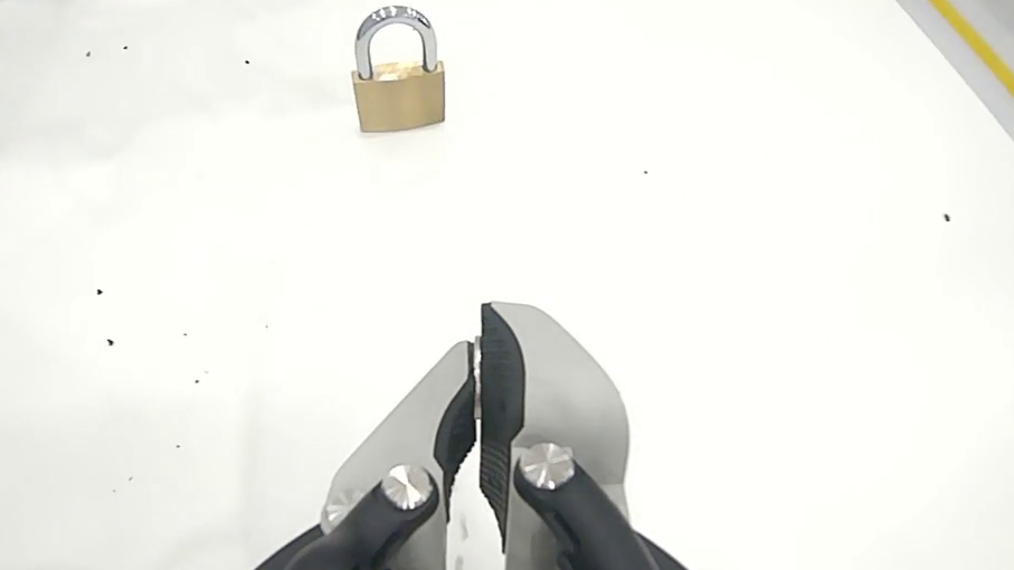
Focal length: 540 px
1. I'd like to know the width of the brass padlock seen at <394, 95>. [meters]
0.042 m
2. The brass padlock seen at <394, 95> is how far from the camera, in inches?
10.2 in
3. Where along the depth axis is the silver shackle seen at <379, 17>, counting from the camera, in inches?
9.4 in
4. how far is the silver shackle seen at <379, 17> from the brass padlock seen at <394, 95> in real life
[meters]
0.034 m
